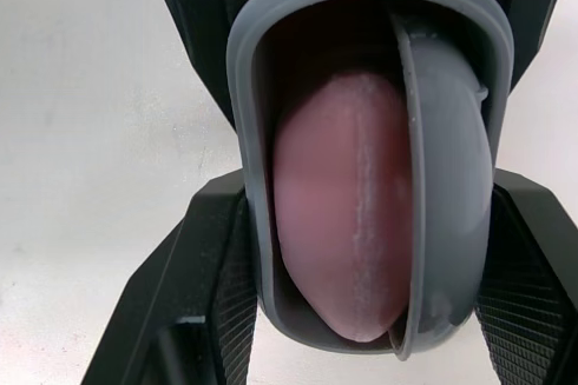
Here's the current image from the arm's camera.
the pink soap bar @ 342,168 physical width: 2.0 centimetres
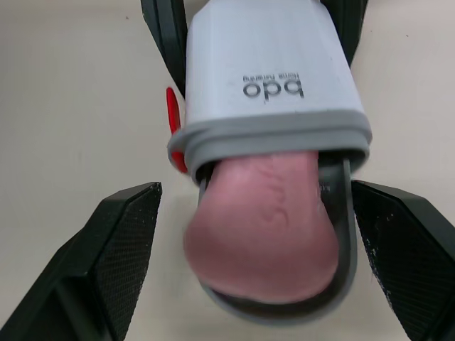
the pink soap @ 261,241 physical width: 4.0 centimetres
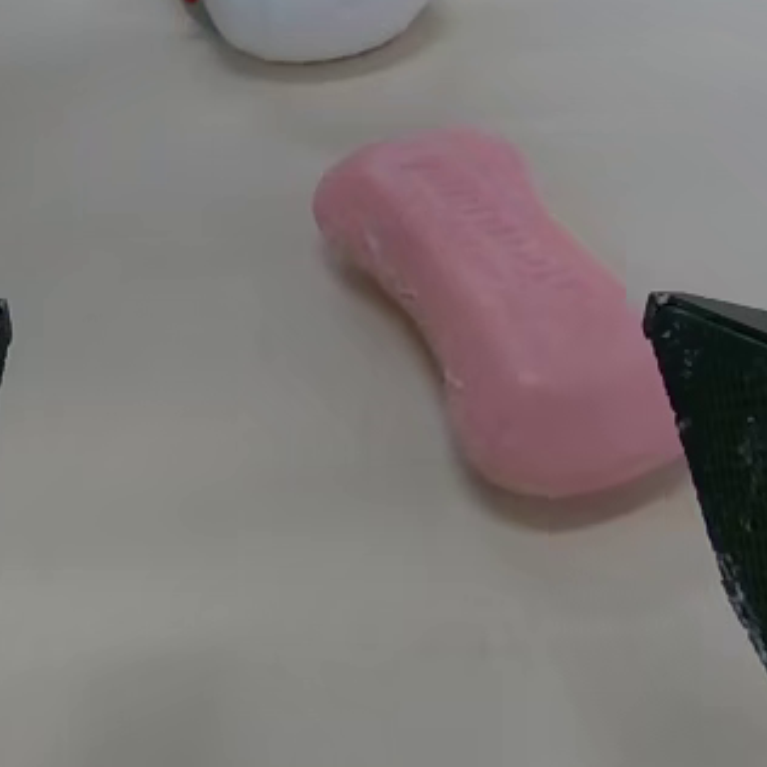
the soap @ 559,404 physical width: 3.6 centimetres
